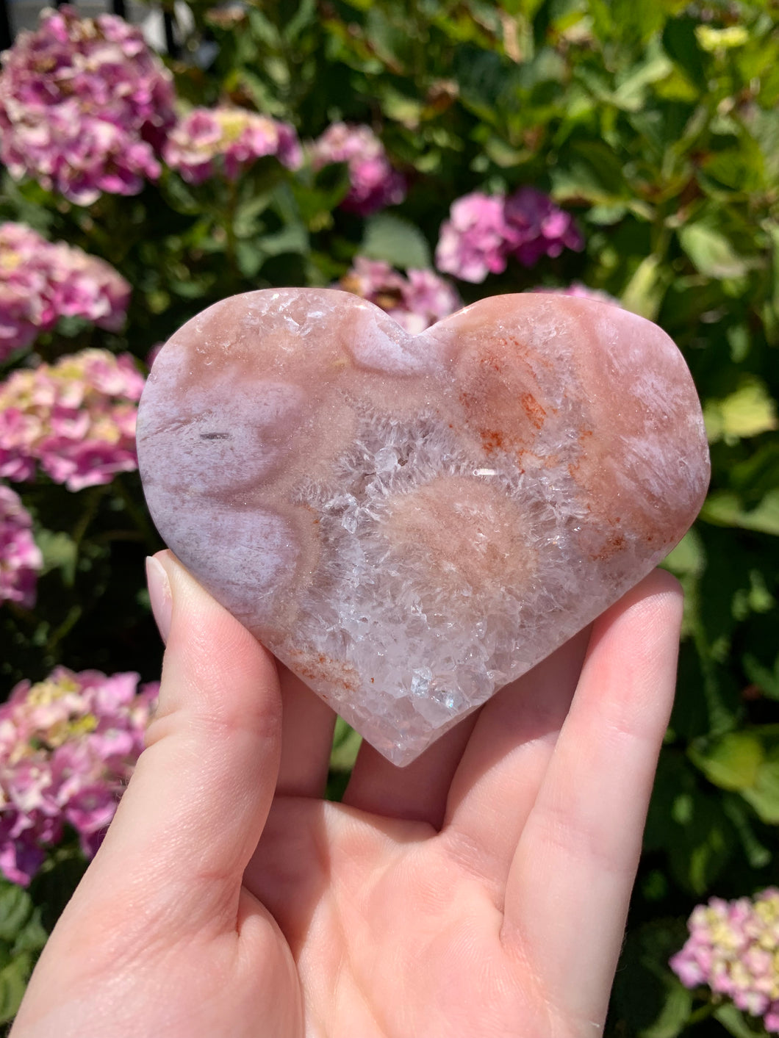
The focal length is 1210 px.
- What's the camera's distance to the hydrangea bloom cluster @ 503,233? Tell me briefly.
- The hydrangea bloom cluster @ 503,233 sits 0.952 m from the camera.
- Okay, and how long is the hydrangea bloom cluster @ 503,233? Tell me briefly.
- Measured along its longest side, the hydrangea bloom cluster @ 503,233 is about 0.110 m.
